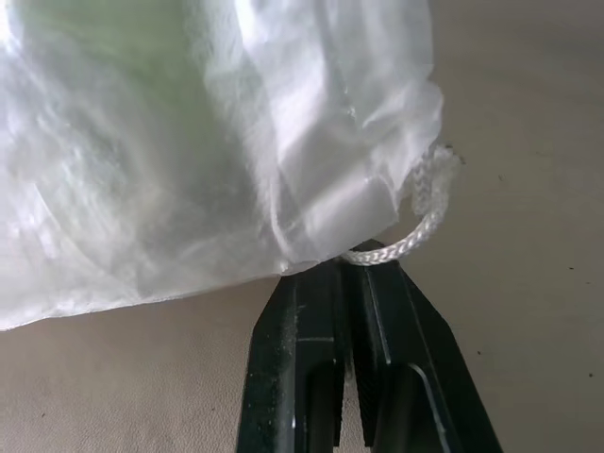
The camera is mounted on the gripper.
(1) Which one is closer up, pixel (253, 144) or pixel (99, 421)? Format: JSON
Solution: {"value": "pixel (253, 144)"}
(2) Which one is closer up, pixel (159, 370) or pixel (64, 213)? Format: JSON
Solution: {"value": "pixel (64, 213)"}
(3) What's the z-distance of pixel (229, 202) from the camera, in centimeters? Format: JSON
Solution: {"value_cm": 7.0}
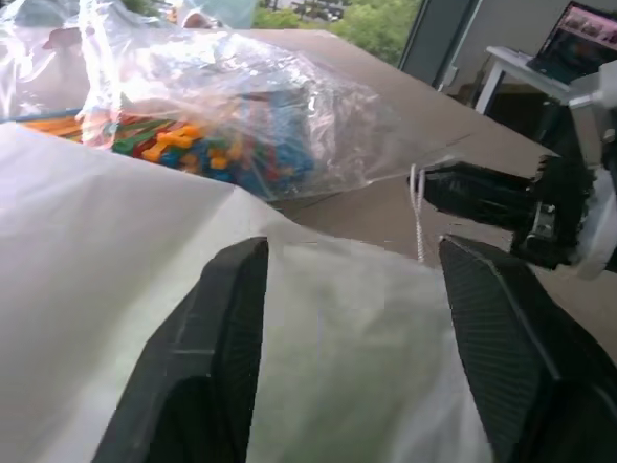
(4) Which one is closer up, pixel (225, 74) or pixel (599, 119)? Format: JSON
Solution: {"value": "pixel (599, 119)"}
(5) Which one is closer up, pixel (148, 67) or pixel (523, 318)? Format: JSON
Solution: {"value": "pixel (523, 318)"}
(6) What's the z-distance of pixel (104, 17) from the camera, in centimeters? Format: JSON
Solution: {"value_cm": 28.1}
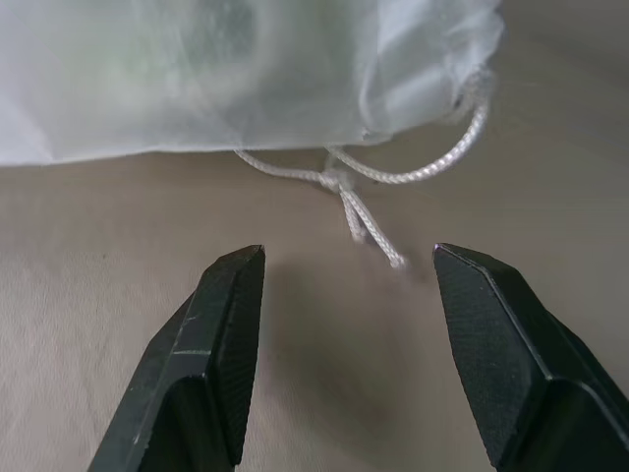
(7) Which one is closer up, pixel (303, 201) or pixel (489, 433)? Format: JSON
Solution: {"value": "pixel (489, 433)"}
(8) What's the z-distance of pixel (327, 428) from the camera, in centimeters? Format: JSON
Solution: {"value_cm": 9.3}
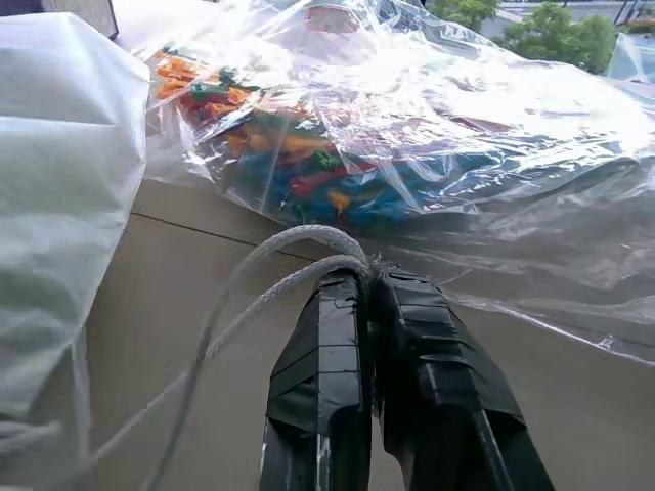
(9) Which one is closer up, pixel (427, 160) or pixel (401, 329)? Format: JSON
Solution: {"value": "pixel (401, 329)"}
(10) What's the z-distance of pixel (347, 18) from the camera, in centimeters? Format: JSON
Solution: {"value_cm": 22.0}
